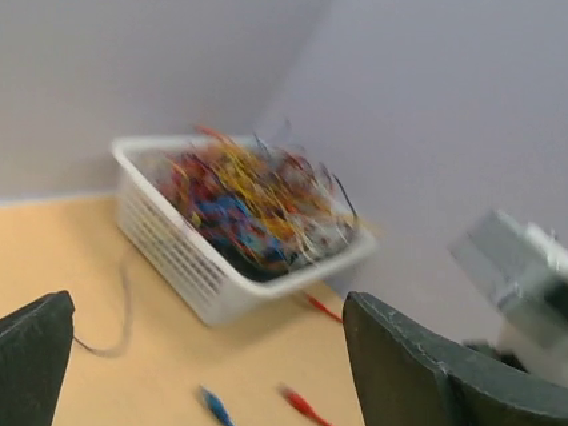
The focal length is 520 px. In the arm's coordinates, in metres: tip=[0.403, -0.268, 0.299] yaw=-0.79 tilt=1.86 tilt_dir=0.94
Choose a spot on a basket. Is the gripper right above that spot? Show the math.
Basket: at (186, 265)
Spot straight below the gripper: below the image
Gap right in the image ≈ 0.077 m
Gap up in the image ≈ 0.365 m
Image right, in the arm's axes = (cos(yaw), sin(yaw)) = (cos(-0.79), sin(-0.79)) = (0.704, -0.710)
Image up, in the arm's axes = (-sin(yaw), cos(yaw)) = (0.710, 0.704)
Move = gap right · image right + gap up · image up = 0.077 · (0.704, -0.710) + 0.365 · (0.710, 0.704) = (0.313, 0.202) m
New position = tip + move = (0.403, -0.268) + (0.313, 0.202) = (0.716, -0.066) m
Length of the move = √(0.313² + 0.202²) = 0.373 m
Lined up (within 0.02 m)? 0.373 ≥ 0.02, so no
